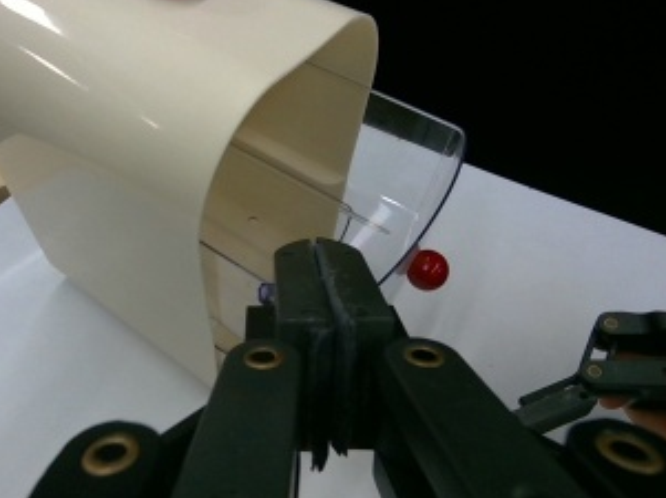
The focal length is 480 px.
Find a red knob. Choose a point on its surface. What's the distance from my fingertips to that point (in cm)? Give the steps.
Where the fingertips would meet: pixel (315, 277), depth ≈ 11.4 cm
Red knob: pixel (428, 271), depth ≈ 19.6 cm
Forward = object depth - fingertip depth = 19.6 - 11.4 = 8.2 cm
Right of the fingertips ≈ 5.3 cm
Down from the fingertips ≈ 0.3 cm
Total distance = sqrt(forward^2 + right^2 + down^2) = sqrt(8.2^2 + 5.3^2 + 0.3^2) = 9.8 cm
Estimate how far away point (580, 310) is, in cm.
35.6
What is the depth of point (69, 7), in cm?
17.5
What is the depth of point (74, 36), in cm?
17.2
